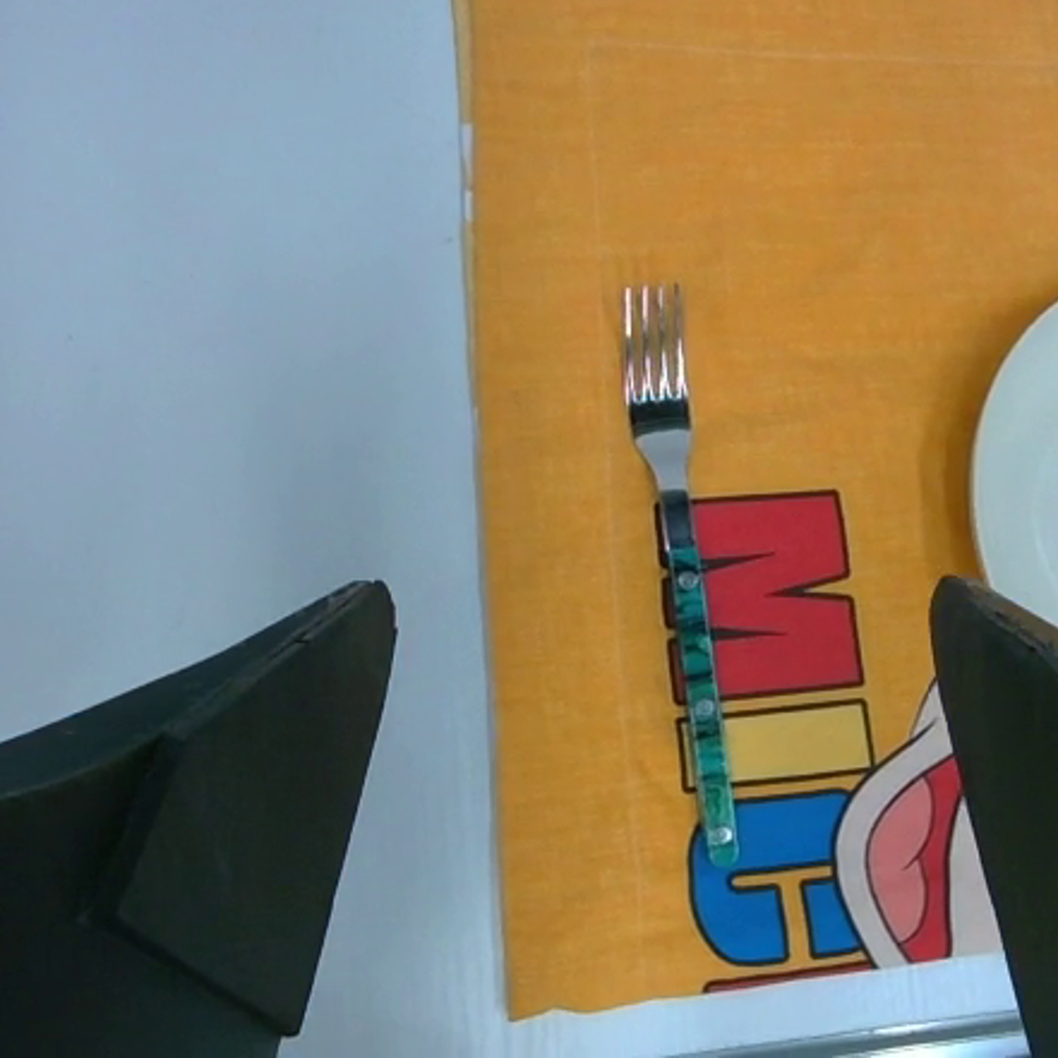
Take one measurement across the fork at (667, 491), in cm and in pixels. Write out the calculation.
Actual span ≈ 20.7 cm
Endpoints: (647, 287), (703, 836)
Span in the image = √((703 − 647)² + (836 − 287)²) = 552 px
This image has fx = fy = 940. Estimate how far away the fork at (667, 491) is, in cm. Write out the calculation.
Distance from the camera = focal length × actual span ÷ span in the image = 940 × 20.7 ÷ 552 = 35.2 cm
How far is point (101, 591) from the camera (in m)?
0.318
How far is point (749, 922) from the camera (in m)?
0.333
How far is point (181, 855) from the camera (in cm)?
8.6
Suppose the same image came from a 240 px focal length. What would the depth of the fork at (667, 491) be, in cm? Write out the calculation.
Distance from the camera = focal length × actual span ÷ span in the image = 240 × 20.7 ÷ 552 = 9.0 cm
